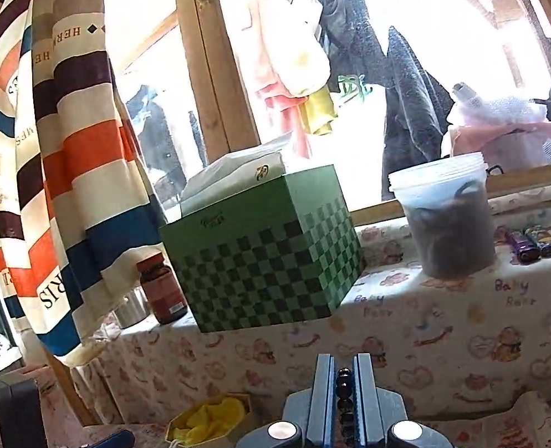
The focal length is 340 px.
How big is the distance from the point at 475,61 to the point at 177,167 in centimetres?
82.4

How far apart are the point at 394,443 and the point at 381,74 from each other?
0.83 meters

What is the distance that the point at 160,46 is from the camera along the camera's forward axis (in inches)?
25.01

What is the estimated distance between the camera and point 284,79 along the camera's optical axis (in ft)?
2.36

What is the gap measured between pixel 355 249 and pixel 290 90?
1.580 ft

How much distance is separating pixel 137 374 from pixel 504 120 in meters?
0.71

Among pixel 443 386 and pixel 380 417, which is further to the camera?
pixel 443 386

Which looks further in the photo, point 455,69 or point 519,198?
point 455,69

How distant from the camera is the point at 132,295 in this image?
59.5cm

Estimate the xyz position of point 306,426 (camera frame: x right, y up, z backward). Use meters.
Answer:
(0.006, -0.051, -0.075)

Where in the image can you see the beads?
(346,401)

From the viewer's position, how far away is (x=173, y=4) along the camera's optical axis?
0.56 m

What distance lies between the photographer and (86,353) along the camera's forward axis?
0.58m

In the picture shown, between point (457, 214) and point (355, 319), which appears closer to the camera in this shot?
point (457, 214)

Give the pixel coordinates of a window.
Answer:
(343, 57)

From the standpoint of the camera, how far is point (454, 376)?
267mm

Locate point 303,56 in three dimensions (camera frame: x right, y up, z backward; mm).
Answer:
(44, 364, -672)

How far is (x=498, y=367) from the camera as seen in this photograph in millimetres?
244

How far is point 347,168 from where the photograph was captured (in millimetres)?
802
